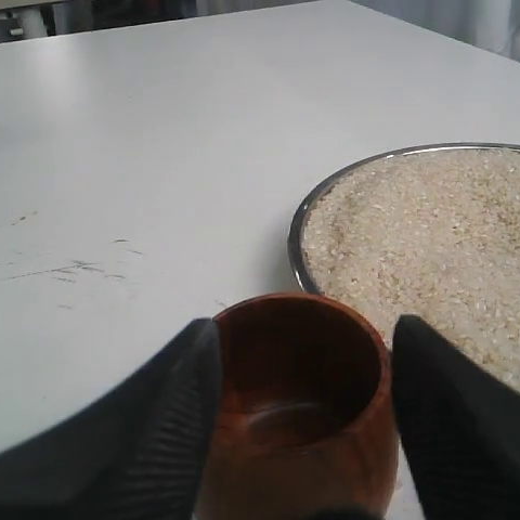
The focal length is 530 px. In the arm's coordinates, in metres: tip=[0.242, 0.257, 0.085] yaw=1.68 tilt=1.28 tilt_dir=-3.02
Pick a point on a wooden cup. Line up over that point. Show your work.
Wooden cup: at (285, 356)
Going straight down, the gripper lands at: (306, 475)
Gap right in the image ≈ -0.008 m
Gap up in the image ≈ 0.063 m
Image right, in the arm's axes = (cos(yaw), sin(yaw)) = (cos(1.68), sin(1.68)) = (-0.109, 0.994)
Image up, in the arm's axes = (-sin(yaw), cos(yaw)) = (-0.994, -0.109)
Move = gap right × image right + gap up × image up = -0.008 × (-0.109, 0.994) + 0.063 × (-0.994, -0.109) = (-0.062, -0.015) m
Goal = tip + move = (0.242, 0.257) + (-0.062, -0.015) = (0.180, 0.242) m
Distance to move = √((-0.062)² + (-0.015)²) = 0.064 m
Lined up already (within 0.02 m)? 0.064 ≥ 0.02, so no
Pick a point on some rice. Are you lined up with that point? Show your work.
Rice: at (514, 249)
Going straight down, the gripper lands at: (306, 475)
Gap right in the image ≈ 0.119 m
Gap up in the image ≈ 0.162 m
Image right, in the arm's axes = (cos(yaw), sin(yaw)) = (cos(1.68), sin(1.68)) = (-0.109, 0.994)
Image up, in the arm's axes = (-sin(yaw), cos(yaw)) = (-0.994, -0.109)
Move = gap right × image right + gap up × image up = 0.119 × (-0.109, 0.994) + 0.162 × (-0.994, -0.109) = (-0.174, 0.101) m
Goal = tip + move = (0.242, 0.257) + (-0.174, 0.101) = (0.068, 0.358) m
Distance to move = √((-0.174)² + 0.101²) = 0.201 m
Lined up (within 0.02 m)? 0.201 ≥ 0.02, so no
